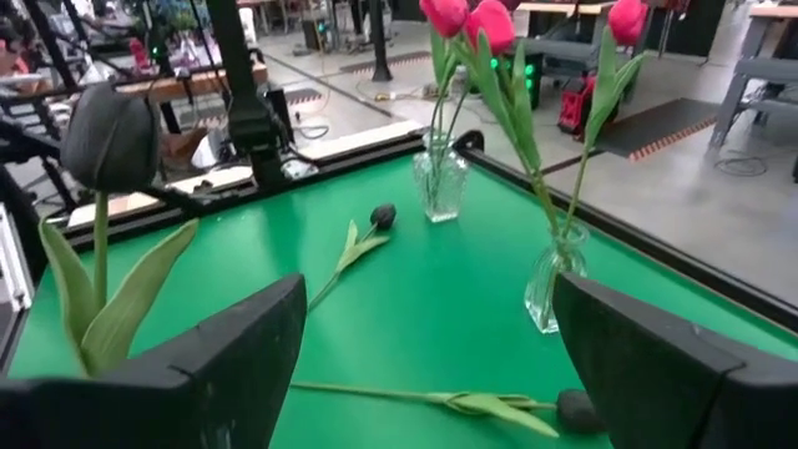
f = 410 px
Would the right arm have the shorter reach to the dark bud at 109,150, if arms stood at the photo's left and right edges?
Answer:
no
Suppose wrapping paper unrolled sideways across the frame reached the dark bud at 109,150 first and the slim vase at 561,260 second. Which edge, left or right, did it start at?
Answer:
left
Trimming the image upward from its lower edge, which of the leaf at 109,336 or the green flower stem at 101,197 is the first to be trimmed off?
Answer:
the leaf
To spot the green flower stem at 101,197 near the beginning of an edge-to-edge sweep of the photo, should the sweep begin at the right or left edge?
Answer:
left
If a depth cutoff kept only the closer of the green flower stem at 101,197 and the slim vase at 561,260, would the green flower stem at 101,197 be kept?
Answer:
yes
Going from the bottom of the image toward the top, which do you get to later: the slim vase at 561,260 or the dark bud at 109,150?
Answer:
the dark bud
